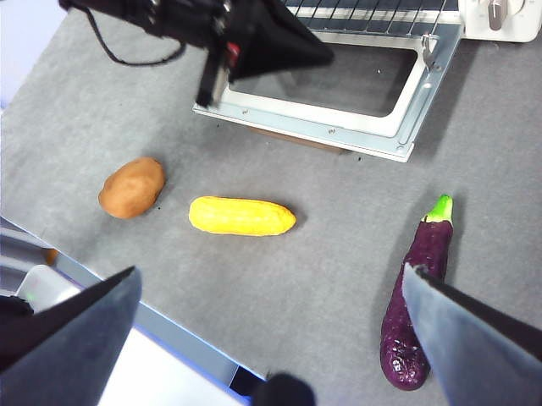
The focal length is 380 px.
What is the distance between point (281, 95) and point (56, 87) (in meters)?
0.507

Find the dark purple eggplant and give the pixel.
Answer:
(397, 315)

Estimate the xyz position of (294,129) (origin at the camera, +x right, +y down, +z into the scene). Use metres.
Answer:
(0.018, -0.081, 0.426)

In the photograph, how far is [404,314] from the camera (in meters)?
0.325

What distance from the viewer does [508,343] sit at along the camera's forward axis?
8.5 centimetres

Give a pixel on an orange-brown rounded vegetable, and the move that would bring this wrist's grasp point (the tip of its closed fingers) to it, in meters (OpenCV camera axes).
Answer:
[131, 189], offset (-0.189, -0.042, 0.361)

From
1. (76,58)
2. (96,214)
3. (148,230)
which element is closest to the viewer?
(148,230)

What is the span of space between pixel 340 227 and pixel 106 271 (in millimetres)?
330

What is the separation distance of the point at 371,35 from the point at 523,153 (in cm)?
20.3

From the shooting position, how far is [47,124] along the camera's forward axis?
28.23 inches

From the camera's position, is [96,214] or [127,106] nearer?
[96,214]

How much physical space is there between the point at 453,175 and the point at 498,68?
0.426 feet

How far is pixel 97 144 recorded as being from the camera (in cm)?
63.5

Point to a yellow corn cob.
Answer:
[241, 216]

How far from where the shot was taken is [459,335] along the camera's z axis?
0.333 ft

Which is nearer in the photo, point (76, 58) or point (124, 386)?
point (124, 386)

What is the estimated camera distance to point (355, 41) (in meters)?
0.448

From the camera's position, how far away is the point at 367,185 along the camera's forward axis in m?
0.417

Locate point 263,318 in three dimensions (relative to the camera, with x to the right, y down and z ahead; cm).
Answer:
(-1.5, 12.6, 41.0)

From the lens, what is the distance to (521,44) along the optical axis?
403 millimetres
